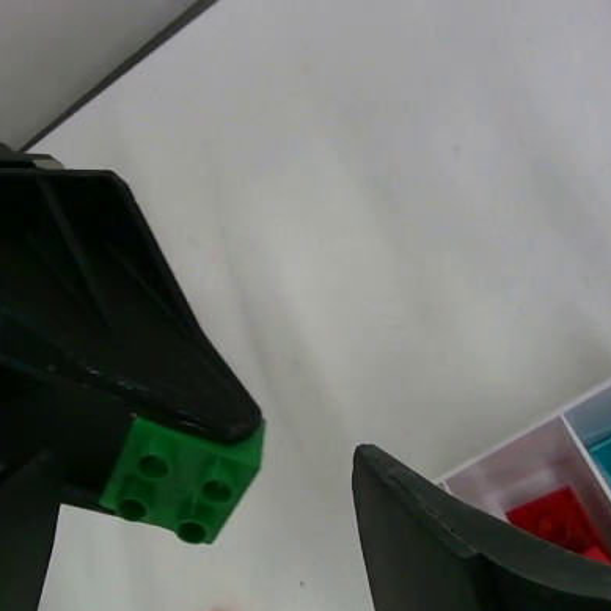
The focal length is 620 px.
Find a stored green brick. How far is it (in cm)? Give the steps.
Pixel: (181, 482)
Opposite edges: (125, 447), (244, 491)
Apparent size = √((244 − 125)² + (491 − 447)²) = 127 px
Real size ≈ 3.0 cm
Distance from the camera = focal length × real size / apparent size = 620 × 3.0 / 127 = 14.6 cm
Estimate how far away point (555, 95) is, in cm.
35.3
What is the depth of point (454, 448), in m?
0.339
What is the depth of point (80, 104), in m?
0.588
